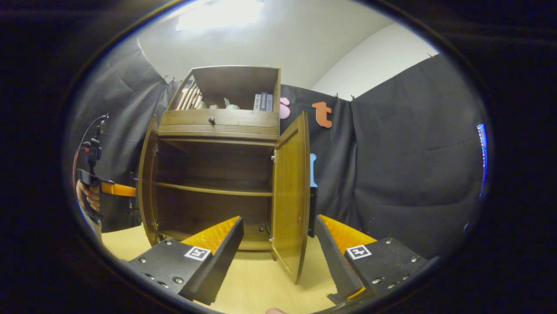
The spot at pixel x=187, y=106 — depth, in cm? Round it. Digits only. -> 83
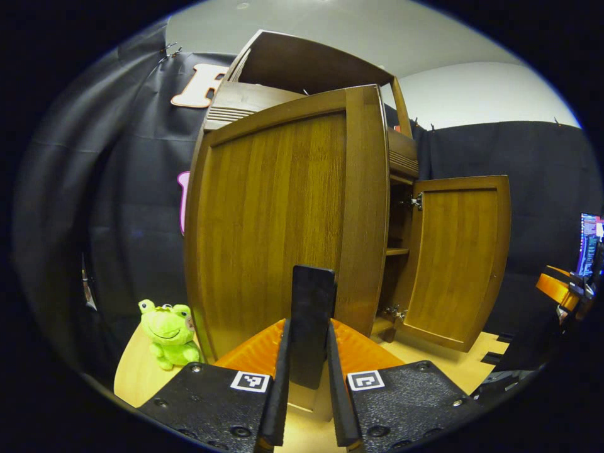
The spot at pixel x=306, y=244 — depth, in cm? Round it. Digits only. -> 17
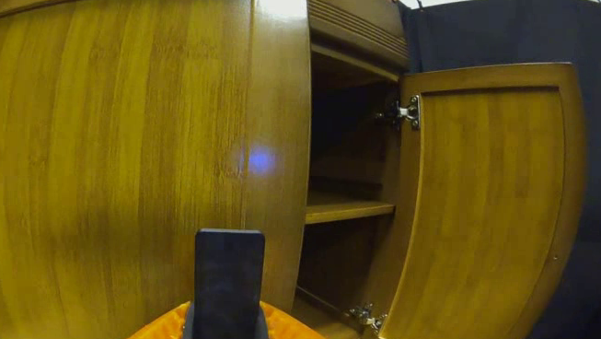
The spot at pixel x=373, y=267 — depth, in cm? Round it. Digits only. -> 46
